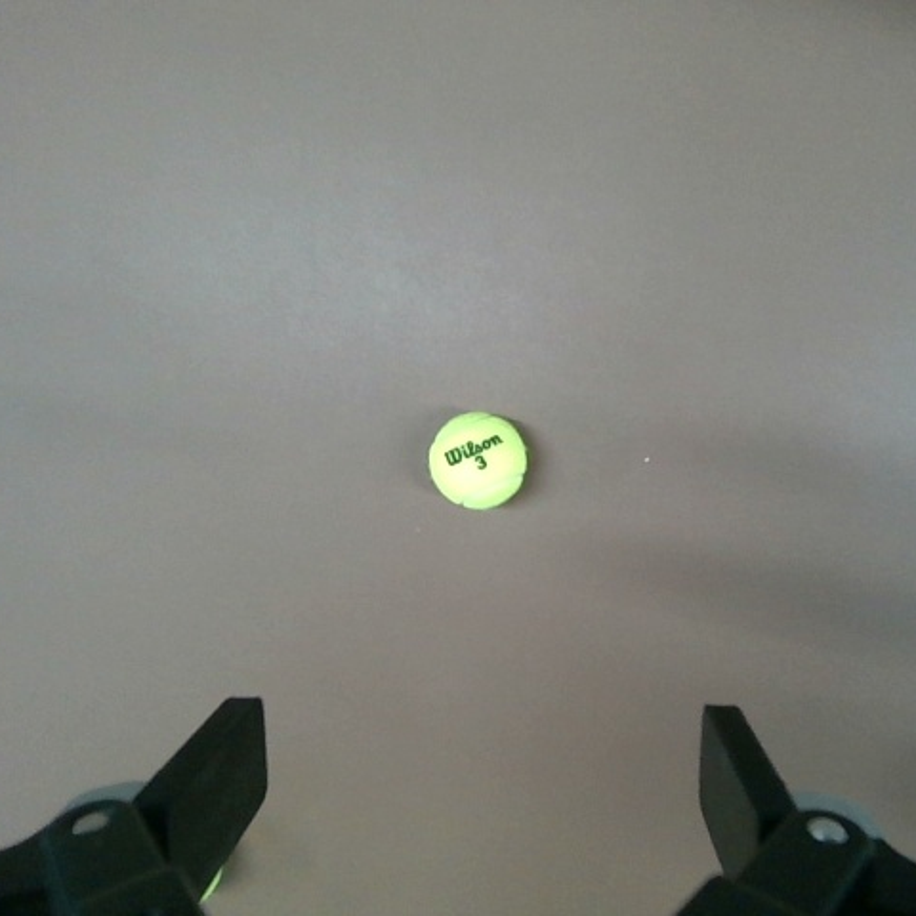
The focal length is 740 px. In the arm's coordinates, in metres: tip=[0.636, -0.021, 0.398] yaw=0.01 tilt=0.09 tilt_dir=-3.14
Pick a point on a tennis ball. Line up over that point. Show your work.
Tennis ball: pixel (478, 460)
Spot straight below the gripper: (565, 501)
Gap right in the image ≈ -0.056 m
Gap up in the image ≈ 0.037 m
Image right, in the arm's axes = (cos(yaw), sin(yaw)) = (cos(0.01), sin(0.01)) = (1.000, 0.010)
Image up, in the arm's axes = (-sin(yaw), cos(yaw)) = (-0.010, 1.000)
Move = gap right × image right + gap up × image up = -0.056 × (1.000, 0.010) + 0.037 × (-0.010, 1.000) = (-0.056, 0.036) m
Target = tip + move = (0.636, -0.021) + (-0.056, 0.036) = (0.580, 0.015) m
Length of the move = √((-0.056)² + 0.036²) = 0.067 m
Lined up before moving (within 0.02 m)? 0.067 ≥ 0.02, so no
